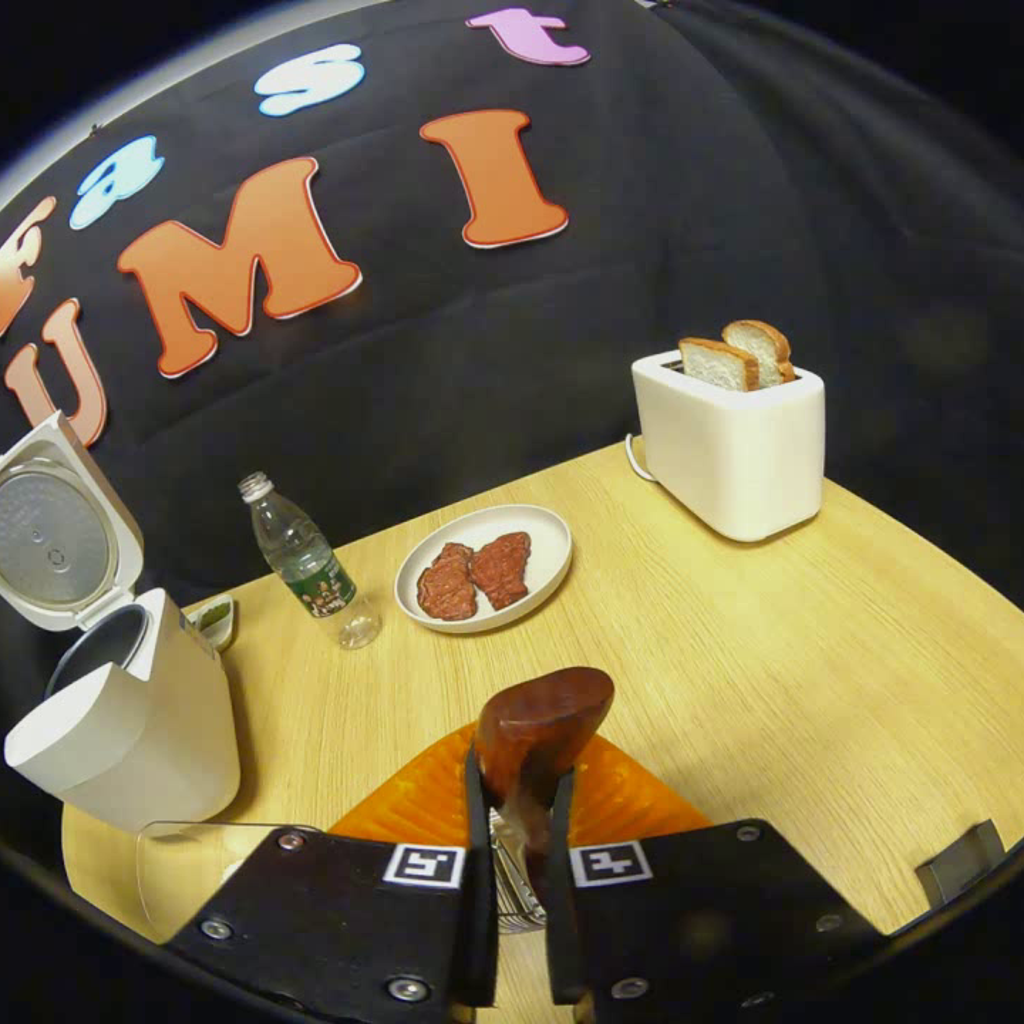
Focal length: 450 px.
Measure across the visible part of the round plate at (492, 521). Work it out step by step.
True span ≈ 20.5 cm
Opposite edges: (404, 610), (568, 528)
Span in pixels = √((568 - 404)² + (610 - 528)²) = 183 px
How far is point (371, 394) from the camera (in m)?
0.626
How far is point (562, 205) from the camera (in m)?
0.506
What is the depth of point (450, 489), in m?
0.737
